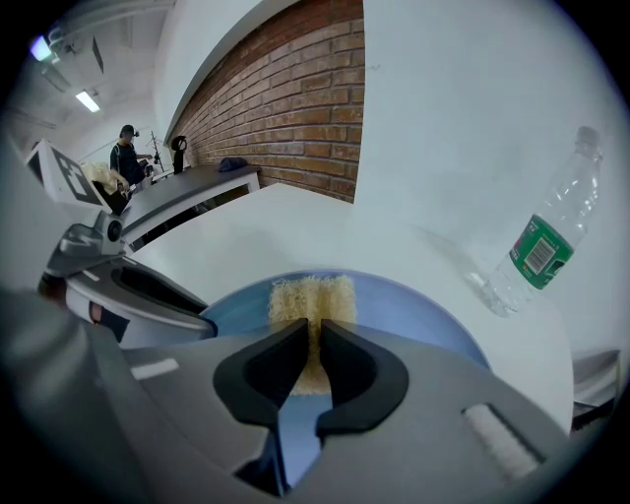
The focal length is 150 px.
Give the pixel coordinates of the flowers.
I can't spot any flowers.
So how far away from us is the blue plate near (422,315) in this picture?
4.0 inches.
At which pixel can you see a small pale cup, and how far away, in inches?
I don't see the small pale cup anywhere in the frame.
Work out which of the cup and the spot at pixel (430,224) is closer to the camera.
No cup in view, so I can't say.
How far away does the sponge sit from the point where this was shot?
It's 5.0 inches away.
